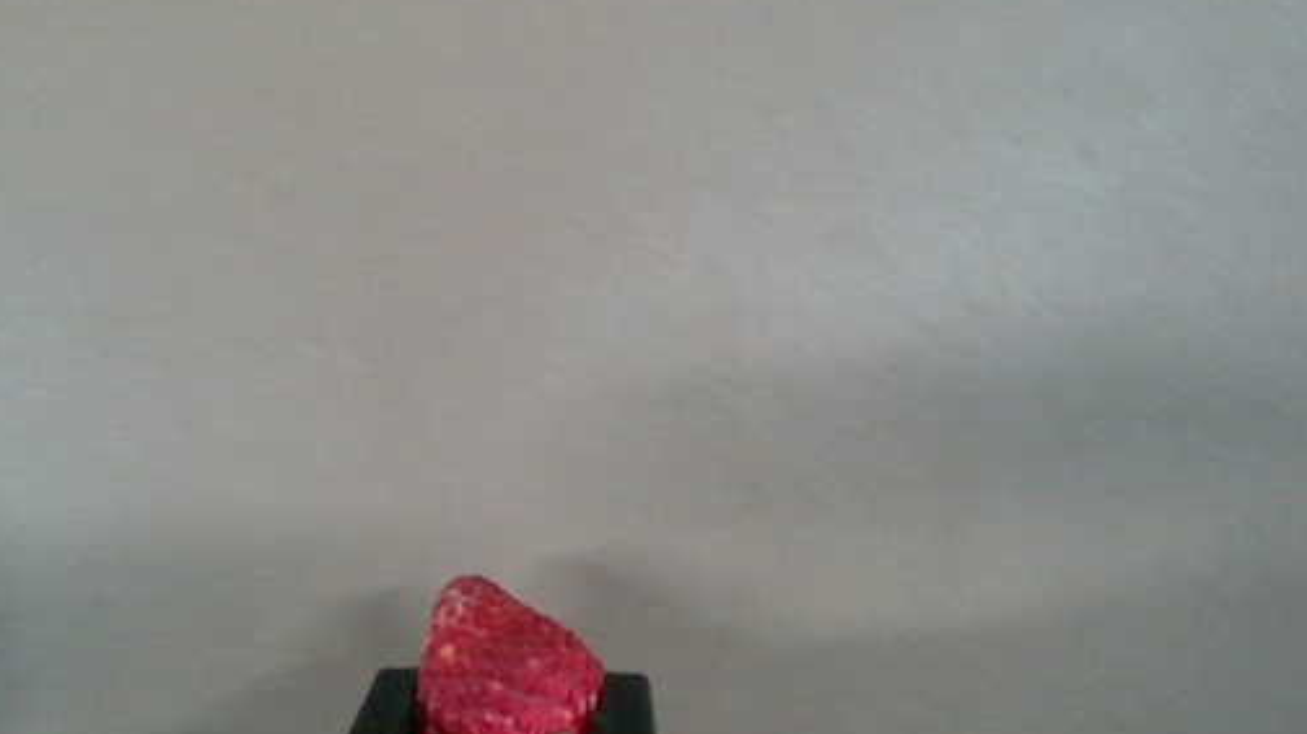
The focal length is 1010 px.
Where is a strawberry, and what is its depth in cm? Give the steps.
Location: (509, 688)
Endpoints: (418, 702), (600, 702)
Span in pixels = 600 - 418 = 182 px
Actual span ~ 2.6 cm
Distance = focal length * actual span / span in pixels = 1010 * 2.6 / 182 = 14.4 cm
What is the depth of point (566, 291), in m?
0.195
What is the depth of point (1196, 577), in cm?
20.2
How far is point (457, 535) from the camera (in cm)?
19.2
